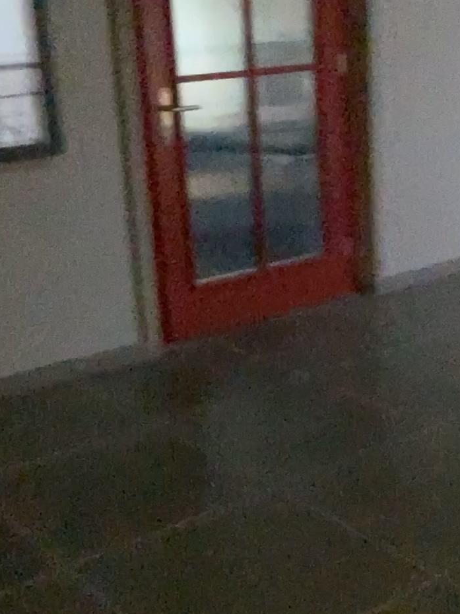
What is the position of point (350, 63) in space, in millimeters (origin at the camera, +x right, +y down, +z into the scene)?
(559, -1137, 4909)

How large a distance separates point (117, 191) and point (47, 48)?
0.62m

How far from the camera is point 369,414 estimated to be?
3.66 m

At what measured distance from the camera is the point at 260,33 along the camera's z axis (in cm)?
466

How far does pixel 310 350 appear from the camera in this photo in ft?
14.2

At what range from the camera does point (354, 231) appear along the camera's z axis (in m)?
4.97

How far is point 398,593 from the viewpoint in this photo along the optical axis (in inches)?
101

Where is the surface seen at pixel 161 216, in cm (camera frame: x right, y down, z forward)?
(-28, -38, 445)

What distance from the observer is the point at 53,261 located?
13.7ft

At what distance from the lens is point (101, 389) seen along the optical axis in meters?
4.05

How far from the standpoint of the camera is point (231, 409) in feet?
12.4

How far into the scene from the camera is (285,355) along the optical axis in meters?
4.30

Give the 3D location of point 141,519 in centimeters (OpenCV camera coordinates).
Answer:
(-25, 60, 304)
